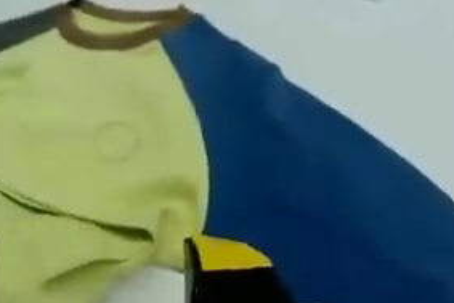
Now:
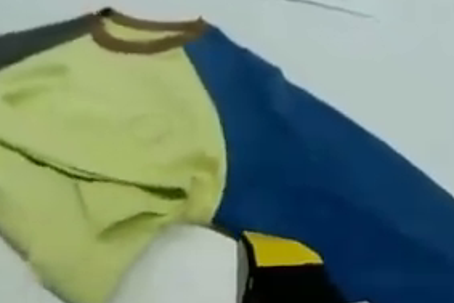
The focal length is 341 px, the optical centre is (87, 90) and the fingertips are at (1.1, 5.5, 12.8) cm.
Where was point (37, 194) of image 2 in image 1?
out of view
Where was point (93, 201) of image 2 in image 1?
[45, 238]
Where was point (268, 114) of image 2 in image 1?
[262, 119]
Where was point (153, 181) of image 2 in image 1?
[113, 220]
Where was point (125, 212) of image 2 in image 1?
[80, 257]
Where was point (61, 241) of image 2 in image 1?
[8, 284]
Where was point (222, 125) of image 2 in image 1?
[203, 133]
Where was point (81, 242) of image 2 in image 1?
[26, 289]
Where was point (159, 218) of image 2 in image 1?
[120, 264]
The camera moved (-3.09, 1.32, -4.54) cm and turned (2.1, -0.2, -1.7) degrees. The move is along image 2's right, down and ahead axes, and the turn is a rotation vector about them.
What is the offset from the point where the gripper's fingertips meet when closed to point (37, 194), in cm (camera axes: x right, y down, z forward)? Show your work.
Match in image 1: out of view, so can't triangulate
Depth ≈ 23.6 cm
Right of the camera ≈ -3.6 cm
Down from the camera ≈ 7.6 cm
Offset = (right, down, depth) - fingertips = (-3.6, 7.6, 23.6) - (1.1, 5.5, 12.8) = (-4.7, 2.1, 10.8) cm
Between the fingers? no
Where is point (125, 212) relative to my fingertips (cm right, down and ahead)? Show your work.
Match in image 1: (80, 257)
Lens distortion: too large to triangulate
Depth ≈ 19.6 cm
Right of the camera ≈ 2.3 cm
Down from the camera ≈ 7.4 cm
Offset = (right, down, depth) - fingertips = (2.3, 7.4, 19.6) - (1.1, 5.5, 12.8) = (1.2, 1.9, 6.8) cm
Between the fingers? no
